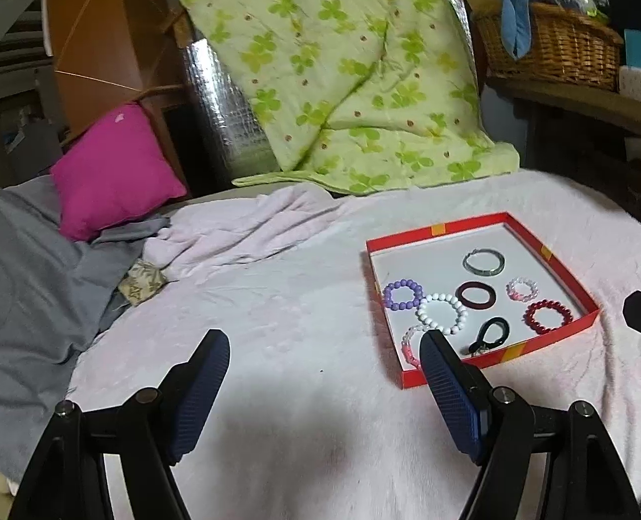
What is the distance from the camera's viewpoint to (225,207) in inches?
27.58

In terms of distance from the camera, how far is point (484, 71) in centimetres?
81.4

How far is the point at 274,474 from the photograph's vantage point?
241 mm

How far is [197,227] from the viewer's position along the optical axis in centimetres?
67.1

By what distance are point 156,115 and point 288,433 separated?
924 mm

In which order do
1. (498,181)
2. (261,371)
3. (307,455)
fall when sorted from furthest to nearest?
1. (498,181)
2. (261,371)
3. (307,455)

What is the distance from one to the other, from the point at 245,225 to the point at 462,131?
716 mm

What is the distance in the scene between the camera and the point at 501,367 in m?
0.271

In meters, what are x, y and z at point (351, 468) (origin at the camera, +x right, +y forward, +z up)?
(0.028, 0.234, -0.192)

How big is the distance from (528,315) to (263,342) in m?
0.344

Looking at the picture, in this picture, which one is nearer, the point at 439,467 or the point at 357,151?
the point at 439,467

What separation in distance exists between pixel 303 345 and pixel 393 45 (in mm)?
917

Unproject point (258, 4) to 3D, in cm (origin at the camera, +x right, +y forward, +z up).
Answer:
(-20.4, 71.9, 83.0)

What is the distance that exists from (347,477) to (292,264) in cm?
39.1

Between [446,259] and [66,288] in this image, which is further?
[66,288]

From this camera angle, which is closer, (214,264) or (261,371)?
(261,371)

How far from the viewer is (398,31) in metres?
0.745

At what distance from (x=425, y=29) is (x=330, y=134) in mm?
496

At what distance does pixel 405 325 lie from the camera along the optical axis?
359mm

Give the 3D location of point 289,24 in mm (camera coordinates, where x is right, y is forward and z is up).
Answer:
(-98, 751, 744)

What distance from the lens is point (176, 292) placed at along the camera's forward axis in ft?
1.884

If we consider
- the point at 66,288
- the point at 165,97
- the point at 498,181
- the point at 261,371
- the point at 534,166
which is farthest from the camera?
the point at 534,166

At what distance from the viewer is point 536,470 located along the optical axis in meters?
0.170
